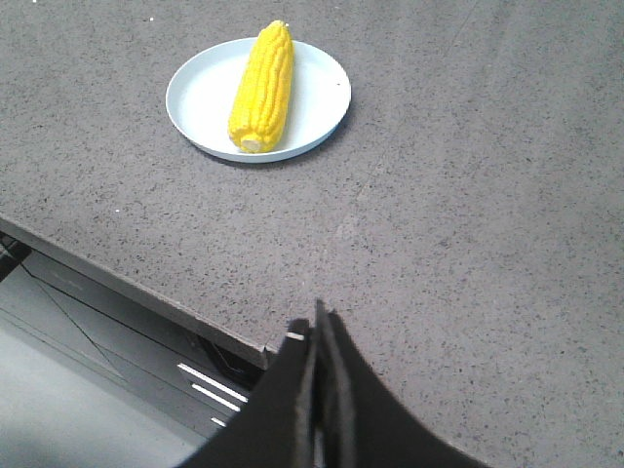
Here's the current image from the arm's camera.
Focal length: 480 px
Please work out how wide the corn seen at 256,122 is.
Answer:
4.8 cm.
